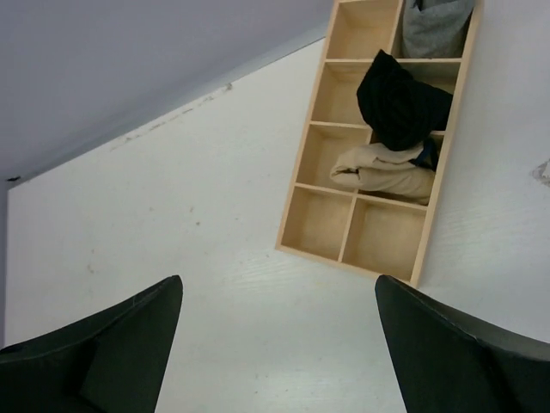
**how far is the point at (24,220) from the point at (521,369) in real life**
92.8 cm.

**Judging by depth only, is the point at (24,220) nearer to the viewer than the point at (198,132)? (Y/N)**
N.

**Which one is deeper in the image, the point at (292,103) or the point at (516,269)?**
The point at (292,103).

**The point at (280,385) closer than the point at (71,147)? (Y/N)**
Y.

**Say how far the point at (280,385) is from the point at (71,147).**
62.1 cm.

